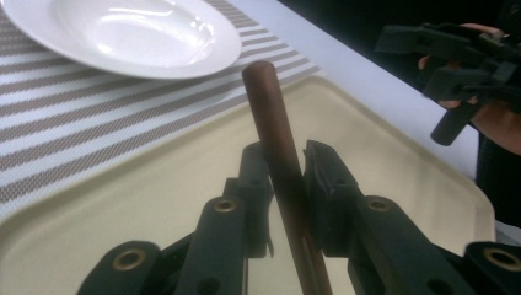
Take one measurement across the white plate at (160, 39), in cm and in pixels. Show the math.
True span ≈ 19.0 cm
Opposite edges: (35, 39), (240, 39)
Span in the image = 240 - 35 = 205 px
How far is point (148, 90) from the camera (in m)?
0.251
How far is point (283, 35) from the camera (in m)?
0.459
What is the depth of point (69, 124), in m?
0.197
